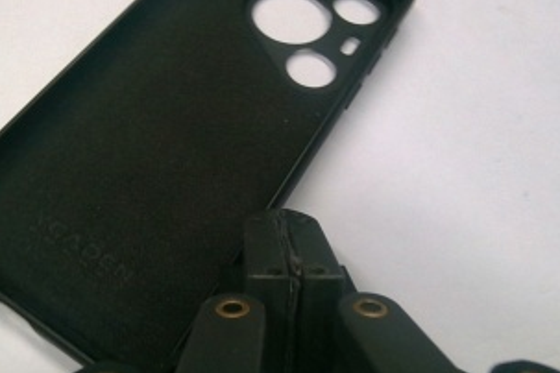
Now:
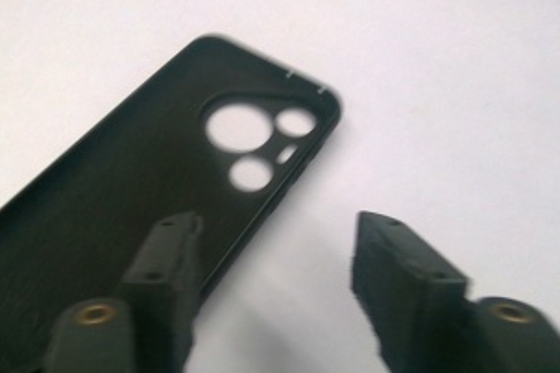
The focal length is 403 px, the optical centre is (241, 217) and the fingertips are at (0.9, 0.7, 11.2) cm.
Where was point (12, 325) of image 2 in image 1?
[49, 250]
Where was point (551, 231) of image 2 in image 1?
out of view
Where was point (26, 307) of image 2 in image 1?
[64, 228]
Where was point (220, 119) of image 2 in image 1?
[268, 7]
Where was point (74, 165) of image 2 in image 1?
[101, 61]
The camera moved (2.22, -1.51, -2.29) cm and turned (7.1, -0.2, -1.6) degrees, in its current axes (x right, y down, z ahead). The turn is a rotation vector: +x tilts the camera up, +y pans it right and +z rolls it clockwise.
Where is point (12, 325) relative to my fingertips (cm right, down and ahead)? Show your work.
Same point in image 1: (49, 250)
Lens distortion: small
Without the rotation = (49, 250) rotated by (-7.1, 0.2, 1.6) degrees = (46, 295)
Disparity in x = 46 − 12 = 34 px
Pixels from centre = 46 − 241 = -195 px
Depth = (focal length × move right − pixels from centre × move ahead) / disparity = (403 × 2.22 − (-195) × (-2.29)) / 34 = (894.66 − 446.55) / 34 = 448.11 / 34 = 13.2 cm
Right of the camera = (x − centre x) × depth / focal length = (12 − 241) × 13.2 / 403 = -7.5 cm
Down from the camera = (y − centre y) × depth / focal length = (325 − 217) × 13.2 / 403 = 3.5 cm
From the fingertips = (right, down, depth) − fingertips = (-7.5, 3.5, 13.2) − (0.9, 0.7, 11.2) = (-8.4, 2.8, 2.0) cm
Would closing now pinch that exact spot? no
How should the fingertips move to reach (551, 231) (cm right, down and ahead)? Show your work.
Same point in image 1: out of view, so can't triangulate
Depth by eye ≈ 16.6 cm
Right of the camera = (x − centre x) × depth / focal length = (551 − 241) × 16.6 / 403 = 12.8 cm
Down from the camera = (y − centre y) × depth / focal length = (231 − 217) × 16.6 / 403 = 0.6 cm
From the fingertips = (right, down, depth) − fingertips = (12.8, 0.6, 16.6) − (0.9, 0.7, 11.2) = (11.9, -0.1, 5.4) cm
Would closing now pinch that exact spot? no
